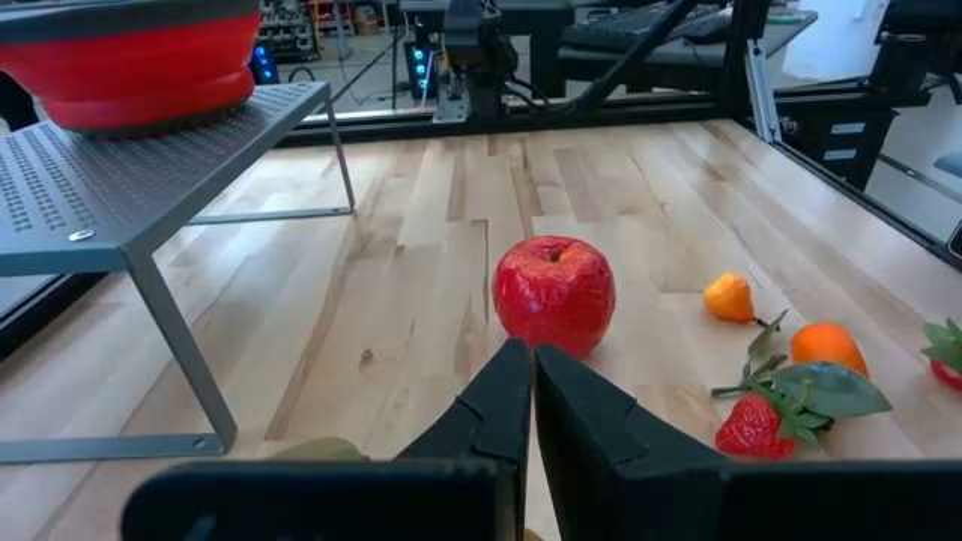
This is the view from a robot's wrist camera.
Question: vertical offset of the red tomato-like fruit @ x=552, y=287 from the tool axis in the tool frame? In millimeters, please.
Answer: down by 49

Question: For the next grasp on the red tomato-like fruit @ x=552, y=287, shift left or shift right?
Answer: right

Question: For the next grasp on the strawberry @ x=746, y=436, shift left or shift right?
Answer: right

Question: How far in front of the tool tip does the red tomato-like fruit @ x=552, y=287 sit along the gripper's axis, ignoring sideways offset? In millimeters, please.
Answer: 171

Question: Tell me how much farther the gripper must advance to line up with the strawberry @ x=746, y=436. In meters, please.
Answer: 0.103

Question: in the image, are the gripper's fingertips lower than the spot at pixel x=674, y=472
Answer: no

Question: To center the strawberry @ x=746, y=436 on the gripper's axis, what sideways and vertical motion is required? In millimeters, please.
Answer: right by 120, down by 102

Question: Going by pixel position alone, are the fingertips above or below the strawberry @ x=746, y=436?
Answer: above

